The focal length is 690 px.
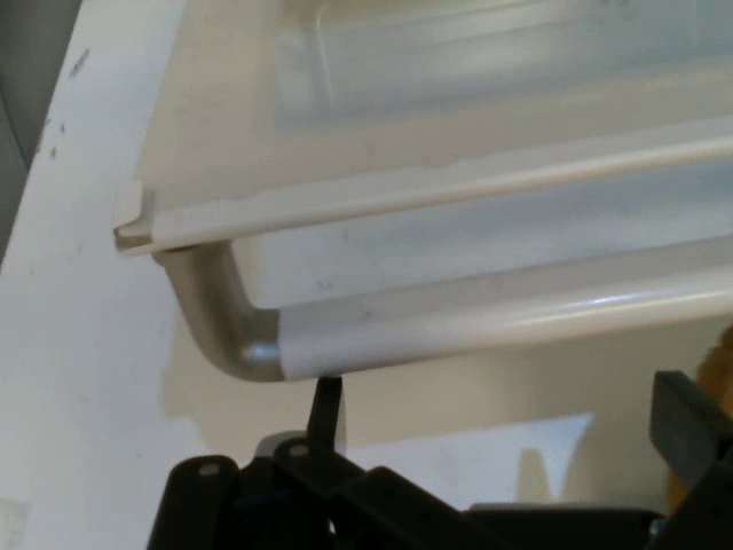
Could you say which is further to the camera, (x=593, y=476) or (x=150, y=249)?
(x=593, y=476)

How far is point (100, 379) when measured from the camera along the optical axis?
1.014 ft

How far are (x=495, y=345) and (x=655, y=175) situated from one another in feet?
0.580

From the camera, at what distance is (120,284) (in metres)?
0.326

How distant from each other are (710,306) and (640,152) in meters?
0.049

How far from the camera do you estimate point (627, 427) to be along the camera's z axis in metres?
0.282

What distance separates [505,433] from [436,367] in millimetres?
39

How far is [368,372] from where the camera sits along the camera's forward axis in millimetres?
301

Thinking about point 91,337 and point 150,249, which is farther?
point 91,337

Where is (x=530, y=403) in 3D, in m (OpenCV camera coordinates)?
(0.068, 0.054, 0.289)

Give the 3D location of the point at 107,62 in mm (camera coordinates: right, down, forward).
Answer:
(-140, -114, 376)

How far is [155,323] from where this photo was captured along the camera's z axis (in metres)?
0.318

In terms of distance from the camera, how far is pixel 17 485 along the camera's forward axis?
29.7 cm

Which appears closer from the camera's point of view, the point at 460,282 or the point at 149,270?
the point at 460,282

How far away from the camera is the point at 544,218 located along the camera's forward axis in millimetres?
317

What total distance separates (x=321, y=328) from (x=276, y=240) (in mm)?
145

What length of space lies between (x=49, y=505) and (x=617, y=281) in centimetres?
24.6

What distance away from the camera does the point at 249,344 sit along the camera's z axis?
0.621ft

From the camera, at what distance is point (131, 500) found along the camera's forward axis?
0.952 feet

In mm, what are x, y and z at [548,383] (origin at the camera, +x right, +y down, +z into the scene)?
(76, 46, 291)

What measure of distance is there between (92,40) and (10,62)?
0.599 ft
